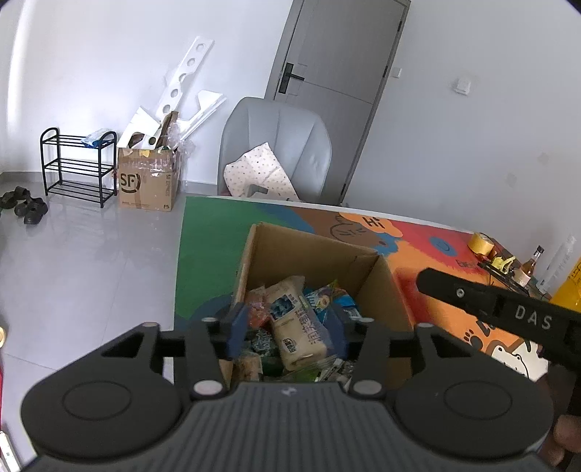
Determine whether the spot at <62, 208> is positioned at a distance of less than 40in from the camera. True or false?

False.

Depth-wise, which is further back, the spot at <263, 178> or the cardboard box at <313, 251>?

The spot at <263, 178>.

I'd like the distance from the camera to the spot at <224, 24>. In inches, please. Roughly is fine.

54in.

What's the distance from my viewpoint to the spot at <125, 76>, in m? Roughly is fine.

1.37m.

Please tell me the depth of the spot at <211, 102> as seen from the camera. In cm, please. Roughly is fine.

157cm.

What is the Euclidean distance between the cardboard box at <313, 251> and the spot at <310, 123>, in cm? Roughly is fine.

97cm.

